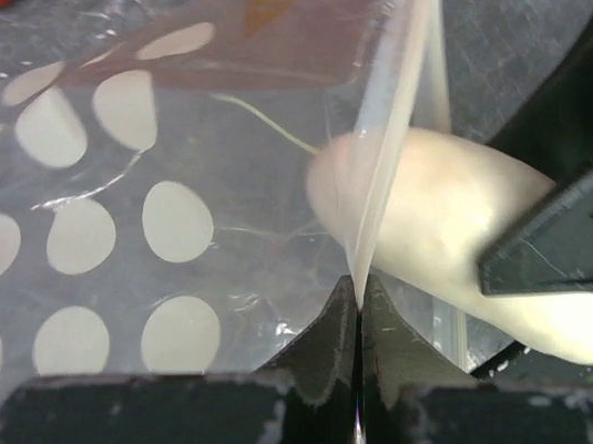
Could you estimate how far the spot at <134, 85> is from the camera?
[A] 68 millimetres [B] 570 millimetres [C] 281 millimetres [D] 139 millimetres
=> [C] 281 millimetres
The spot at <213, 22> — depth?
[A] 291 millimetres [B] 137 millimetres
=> [A] 291 millimetres
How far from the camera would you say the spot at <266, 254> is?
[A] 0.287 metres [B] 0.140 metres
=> [A] 0.287 metres
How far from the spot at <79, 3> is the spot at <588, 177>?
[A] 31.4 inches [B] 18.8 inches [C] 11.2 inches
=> [C] 11.2 inches
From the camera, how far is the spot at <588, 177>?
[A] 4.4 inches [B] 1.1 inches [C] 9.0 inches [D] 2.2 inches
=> [A] 4.4 inches
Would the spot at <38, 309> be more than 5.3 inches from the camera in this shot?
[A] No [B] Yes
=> [B] Yes
